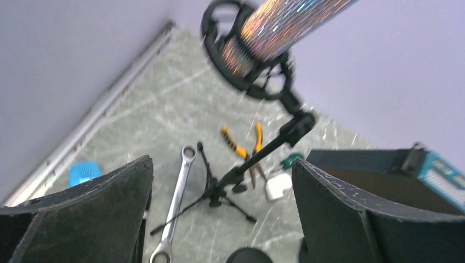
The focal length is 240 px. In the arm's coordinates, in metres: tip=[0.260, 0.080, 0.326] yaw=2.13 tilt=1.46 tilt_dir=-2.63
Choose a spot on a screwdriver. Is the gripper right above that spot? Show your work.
Screwdriver: at (286, 164)
Where the gripper would land: (150, 234)
Gap right in the picture ~ 0.278 m
Gap up in the picture ~ 0.174 m
Picture right, in the arm's axes = (cos(yaw), sin(yaw)) = (cos(2.13), sin(2.13)) = (-0.531, 0.848)
Picture up, in the arm's axes = (-sin(yaw), cos(yaw)) = (-0.848, -0.531)
Move = gap right * picture right + gap up * picture up = 0.278 * (-0.531, 0.848) + 0.174 * (-0.848, -0.531) = (-0.295, 0.143) m
New position = tip + move = (0.260, 0.080) + (-0.295, 0.143) = (-0.035, 0.223) m
Distance to move = sqrt((-0.295)**2 + 0.143**2) = 0.328 m
Lined up (within 0.02 m)? 0.328 >= 0.02, so no
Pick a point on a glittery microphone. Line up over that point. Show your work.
Glittery microphone: at (284, 19)
Where the gripper would land: (150, 234)
Gap right in the picture ~ 0.019 m
Gap up in the picture ~ 0.086 m
Picture right, in the arm's axes = (cos(yaw), sin(yaw)) = (cos(2.13), sin(2.13)) = (-0.531, 0.848)
Picture up, in the arm's axes = (-sin(yaw), cos(yaw)) = (-0.848, -0.531)
Move = gap right * picture right + gap up * picture up = 0.019 * (-0.531, 0.848) + 0.086 * (-0.848, -0.531) = (-0.083, -0.030) m
New position = tip + move = (0.260, 0.080) + (-0.083, -0.030) = (0.177, 0.050) m
Distance to move = sqrt((-0.083)**2 + (-0.030)**2) = 0.088 m
Lined up to begin with (within 0.02 m)? 0.088 >= 0.02, so no
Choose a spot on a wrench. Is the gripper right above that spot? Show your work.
Wrench: at (189, 150)
Where the gripper would land: (150, 234)
Gap right in the picture ~ 0.048 m
Gap up in the picture ~ 0.167 m
Picture right, in the arm's axes = (cos(yaw), sin(yaw)) = (cos(2.13), sin(2.13)) = (-0.531, 0.848)
Picture up, in the arm's axes = (-sin(yaw), cos(yaw)) = (-0.848, -0.531)
Move = gap right * picture right + gap up * picture up = 0.048 * (-0.531, 0.848) + 0.167 * (-0.848, -0.531) = (-0.167, -0.048) m
New position = tip + move = (0.260, 0.080) + (-0.167, -0.048) = (0.093, 0.032) m
Distance to move = sqrt((-0.167)**2 + (-0.048)**2) = 0.174 m
Lined up (within 0.02 m)? 0.174 >= 0.02, so no
